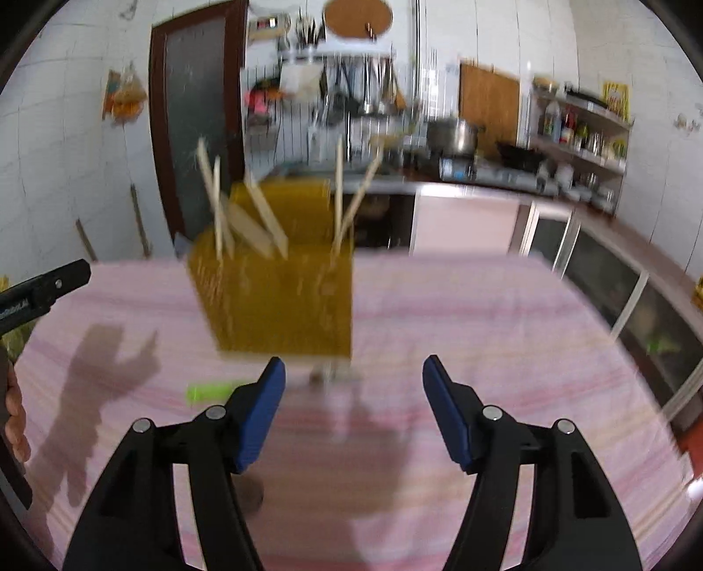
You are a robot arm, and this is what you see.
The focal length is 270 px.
Next: the spot at pixel (x=219, y=325) or the spot at pixel (x=214, y=165), which is closer to the camera? -> That would be the spot at pixel (x=219, y=325).
Kindly provide the distance between the spot at pixel (x=219, y=325) and the spot at pixel (x=214, y=165). -> 147.6 centimetres
So how far away from us is the spot at pixel (x=163, y=177) in this picture? -> Depth: 129.1 centimetres.
Depth of the spot at pixel (x=433, y=488) from the viewer? -> Its depth is about 15.7 centimetres.
Farther one, the spot at pixel (x=390, y=248) or the spot at pixel (x=163, y=295)? -> The spot at pixel (x=390, y=248) sits farther back.
how about the spot at pixel (x=343, y=113), is it farther than 71 centimetres from the camera
(yes/no) -> Yes.
Taking depth into account, what's the distance between the spot at pixel (x=163, y=295) and the spot at pixel (x=390, y=248)? -> I get 109.2 centimetres.
